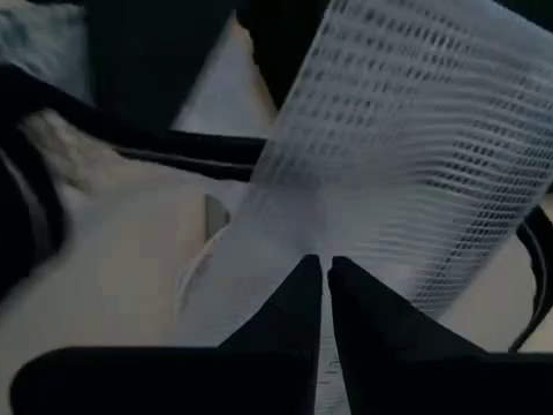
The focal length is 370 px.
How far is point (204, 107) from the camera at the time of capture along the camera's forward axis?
0.360 metres

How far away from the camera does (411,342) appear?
0.059 meters

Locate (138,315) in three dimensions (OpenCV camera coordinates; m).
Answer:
(-0.106, 0.084, 0.293)

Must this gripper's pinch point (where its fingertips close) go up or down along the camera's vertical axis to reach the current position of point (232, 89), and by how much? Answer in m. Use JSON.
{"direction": "up", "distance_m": 0.134}

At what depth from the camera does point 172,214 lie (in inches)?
12.66

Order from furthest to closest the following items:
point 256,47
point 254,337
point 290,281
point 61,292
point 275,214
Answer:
point 256,47 → point 61,292 → point 275,214 → point 290,281 → point 254,337

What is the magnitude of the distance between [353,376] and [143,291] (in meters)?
0.253

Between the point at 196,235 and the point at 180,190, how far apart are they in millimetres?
43

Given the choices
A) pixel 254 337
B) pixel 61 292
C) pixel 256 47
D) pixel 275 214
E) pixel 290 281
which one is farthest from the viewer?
pixel 256 47

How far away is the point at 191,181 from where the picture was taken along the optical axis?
0.333 meters

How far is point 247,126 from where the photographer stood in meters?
0.355

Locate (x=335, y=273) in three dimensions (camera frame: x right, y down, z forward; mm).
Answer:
(15, 16, 92)

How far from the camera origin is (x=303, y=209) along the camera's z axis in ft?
0.395

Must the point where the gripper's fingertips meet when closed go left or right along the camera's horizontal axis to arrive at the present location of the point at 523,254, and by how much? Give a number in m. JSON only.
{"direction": "right", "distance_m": 0.207}

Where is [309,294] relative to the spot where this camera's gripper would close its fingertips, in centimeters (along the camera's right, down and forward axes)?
(-0.8, -0.1, -3.0)

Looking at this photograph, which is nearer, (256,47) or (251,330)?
(251,330)

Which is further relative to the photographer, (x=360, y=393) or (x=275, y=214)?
(x=275, y=214)

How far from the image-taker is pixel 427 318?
0.067 meters

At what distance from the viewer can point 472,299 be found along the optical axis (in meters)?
0.310

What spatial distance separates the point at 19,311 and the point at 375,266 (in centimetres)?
28.3

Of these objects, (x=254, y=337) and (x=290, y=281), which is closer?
(x=254, y=337)

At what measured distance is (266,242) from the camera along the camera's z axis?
0.415 feet

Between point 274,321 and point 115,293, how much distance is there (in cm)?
26.7

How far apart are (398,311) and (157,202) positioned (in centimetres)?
28.5

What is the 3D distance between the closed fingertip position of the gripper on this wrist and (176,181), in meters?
0.249

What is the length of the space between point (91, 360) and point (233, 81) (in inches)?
14.35

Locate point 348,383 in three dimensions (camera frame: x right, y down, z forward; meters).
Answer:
(0.016, 0.039, 0.083)
